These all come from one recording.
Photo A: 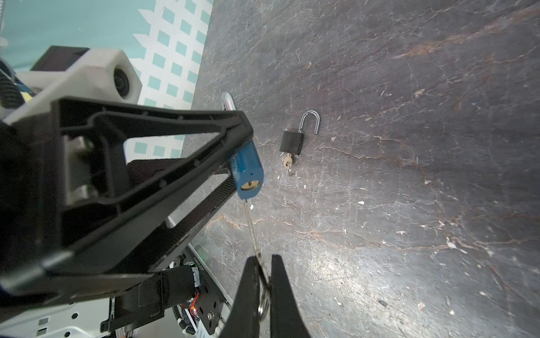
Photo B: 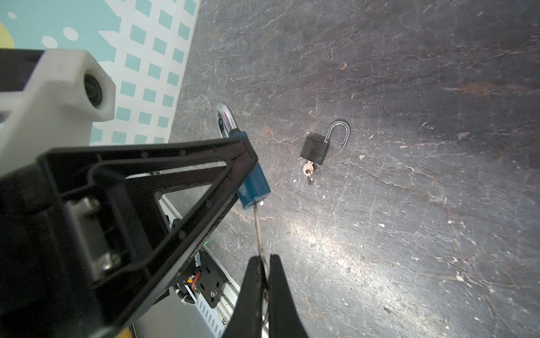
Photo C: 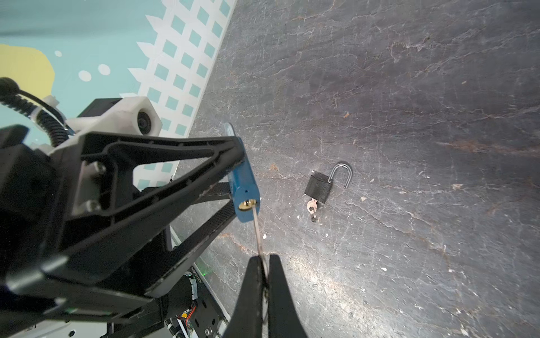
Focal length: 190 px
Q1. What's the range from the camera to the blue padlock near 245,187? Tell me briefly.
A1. Approximately 10.1 cm.

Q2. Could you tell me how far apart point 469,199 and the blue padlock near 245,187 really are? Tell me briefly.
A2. Best guess: 23.2 cm.

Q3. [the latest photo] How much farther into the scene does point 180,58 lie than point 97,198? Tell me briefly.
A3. Point 180,58 sits 43.6 cm further back.

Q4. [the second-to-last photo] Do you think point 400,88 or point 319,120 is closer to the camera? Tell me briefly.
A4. Point 400,88 is closer to the camera.

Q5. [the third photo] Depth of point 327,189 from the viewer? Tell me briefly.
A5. 26.3 cm, roughly.

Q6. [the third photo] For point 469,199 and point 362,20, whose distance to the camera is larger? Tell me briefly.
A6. Farther: point 362,20

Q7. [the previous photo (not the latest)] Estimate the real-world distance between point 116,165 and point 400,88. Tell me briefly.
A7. About 26.1 cm apart.

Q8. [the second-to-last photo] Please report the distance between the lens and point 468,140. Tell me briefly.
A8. Somewhere near 17.8 cm.

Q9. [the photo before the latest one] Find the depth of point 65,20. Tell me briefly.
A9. 36.0 cm from the camera.

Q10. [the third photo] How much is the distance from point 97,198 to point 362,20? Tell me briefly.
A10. Around 36.6 cm.

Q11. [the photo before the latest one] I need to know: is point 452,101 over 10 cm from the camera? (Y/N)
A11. Y

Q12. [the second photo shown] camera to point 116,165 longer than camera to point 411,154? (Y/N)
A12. N

